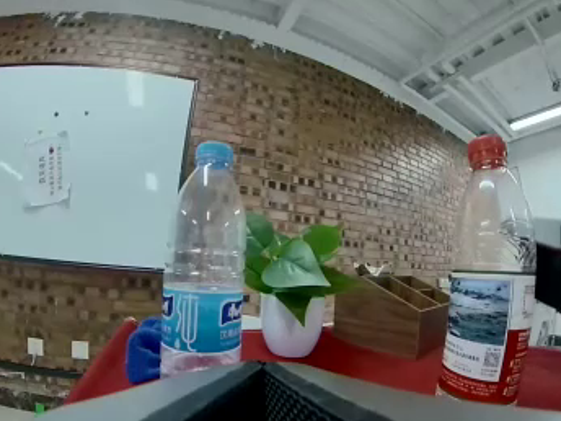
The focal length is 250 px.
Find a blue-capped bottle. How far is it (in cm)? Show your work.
Position in the image: (204, 263)
Opposite edges: (171, 257), (243, 261)
Span in the image = sqrt((243 - 171)^2 + (261 - 257)^2) = 72 px
Real span: about 5.4 cm
Depth = focal length * real span / span in the image = 250 * 5.4 / 72 = 18.8 cm
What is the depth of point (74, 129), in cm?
83.0
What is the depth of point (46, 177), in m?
0.785
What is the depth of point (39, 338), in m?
0.977
